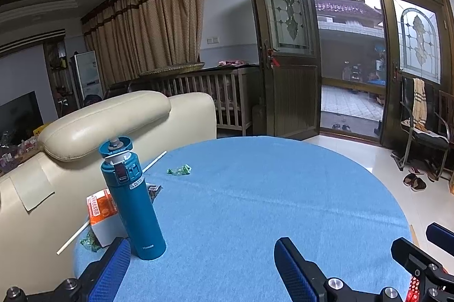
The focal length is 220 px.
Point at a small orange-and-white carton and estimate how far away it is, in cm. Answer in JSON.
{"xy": [102, 219], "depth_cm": 39.6}
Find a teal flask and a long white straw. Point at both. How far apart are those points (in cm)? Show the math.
Teal flask: pixel (134, 208), depth ≈ 31.8 cm
Long white straw: pixel (153, 161), depth ≈ 75.8 cm
Difference in the image plane ≈ 13.2 cm
Depth difference = 75.8 - 31.8 = 44.0 cm
Distance = √(difference in the image plane² + depth difference²) = √(13.2² + 44.0²) = 45.9 cm
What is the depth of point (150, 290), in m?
0.328
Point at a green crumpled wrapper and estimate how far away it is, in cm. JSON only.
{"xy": [178, 170], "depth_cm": 66.9}
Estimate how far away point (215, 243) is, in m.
0.408
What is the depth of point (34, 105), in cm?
273.0
